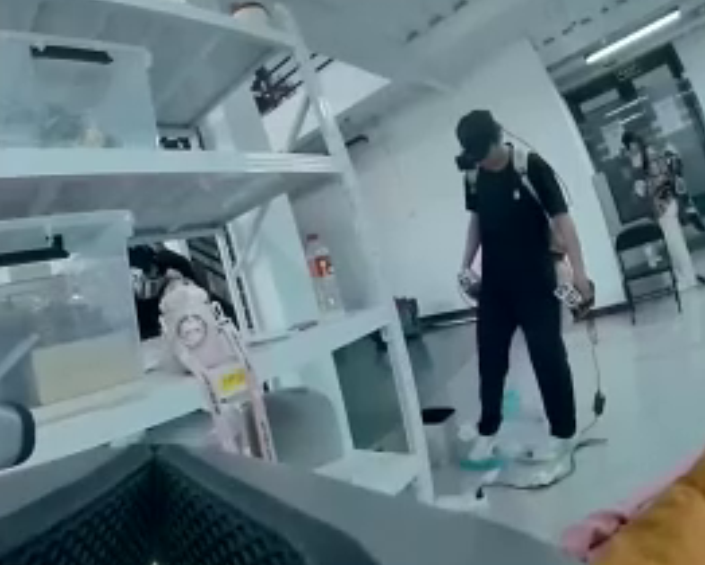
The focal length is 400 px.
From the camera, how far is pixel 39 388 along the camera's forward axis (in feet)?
1.44

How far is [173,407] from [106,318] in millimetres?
186

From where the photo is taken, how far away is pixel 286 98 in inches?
173.06

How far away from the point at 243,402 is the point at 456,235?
14.228 ft

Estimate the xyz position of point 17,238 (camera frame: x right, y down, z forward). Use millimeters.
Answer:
(-437, -56, 414)

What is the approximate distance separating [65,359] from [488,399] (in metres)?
2.25

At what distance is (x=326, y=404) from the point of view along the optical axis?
4.141ft

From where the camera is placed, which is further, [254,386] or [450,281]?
[450,281]

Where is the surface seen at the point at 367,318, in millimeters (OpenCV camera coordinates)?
(38, 91, 1089)

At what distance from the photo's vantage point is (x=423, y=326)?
4847 millimetres

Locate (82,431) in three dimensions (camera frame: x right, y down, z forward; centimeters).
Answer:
(-35.6, 22.5, 46.9)

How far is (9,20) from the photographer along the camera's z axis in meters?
0.54

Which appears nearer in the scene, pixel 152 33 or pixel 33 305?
pixel 33 305

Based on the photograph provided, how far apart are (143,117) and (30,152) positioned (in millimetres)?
318

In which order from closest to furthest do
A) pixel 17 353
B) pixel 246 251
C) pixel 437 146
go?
pixel 17 353, pixel 246 251, pixel 437 146

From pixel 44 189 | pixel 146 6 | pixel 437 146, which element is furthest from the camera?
pixel 437 146

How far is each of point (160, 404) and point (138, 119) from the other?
0.59m

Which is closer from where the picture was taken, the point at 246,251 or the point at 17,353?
the point at 17,353

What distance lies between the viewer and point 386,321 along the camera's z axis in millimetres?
1156

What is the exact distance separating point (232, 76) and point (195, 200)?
1.696ft

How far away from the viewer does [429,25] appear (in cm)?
332.2

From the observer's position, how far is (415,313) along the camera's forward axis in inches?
181.32

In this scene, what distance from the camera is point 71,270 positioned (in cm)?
49.3
